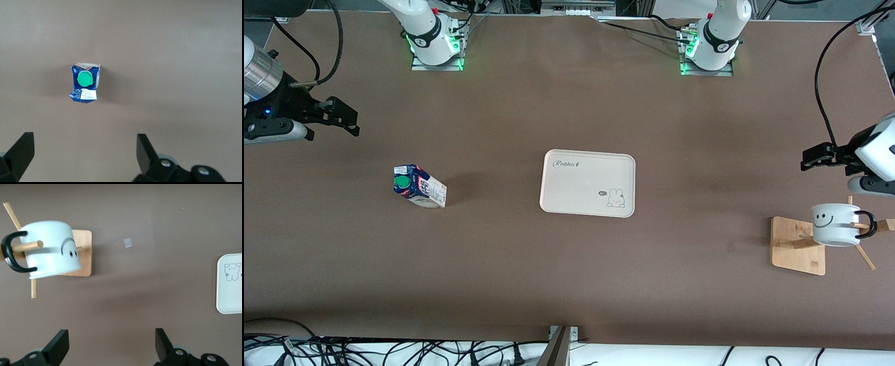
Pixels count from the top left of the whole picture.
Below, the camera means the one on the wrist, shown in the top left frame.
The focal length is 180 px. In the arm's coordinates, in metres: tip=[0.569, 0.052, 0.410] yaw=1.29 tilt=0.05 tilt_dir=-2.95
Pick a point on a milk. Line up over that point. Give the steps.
Milk: pixel (85, 83)
Where the gripper would land: (95, 94)
Error right in the picture: about -0.022 m
Error up in the picture: about 0.025 m
Picture right, in the arm's axes = (cos(yaw), sin(yaw)) = (cos(1.29), sin(1.29)) = (0.277, 0.961)
Picture up, in the arm's axes = (-sin(yaw), cos(yaw)) = (-0.961, 0.277)
Move = error right * picture right + error up * picture up = -0.022 * (0.277, 0.961) + 0.025 * (-0.961, 0.277) = (-0.030, -0.014) m
New position = tip + move = (0.569, 0.052) + (-0.030, -0.014) = (0.539, 0.038) m
Distance to move = sqrt((-0.030)^2 + (-0.014)^2) = 0.033 m
Already lined up (within 0.02 m)? 0.033 >= 0.02, so no
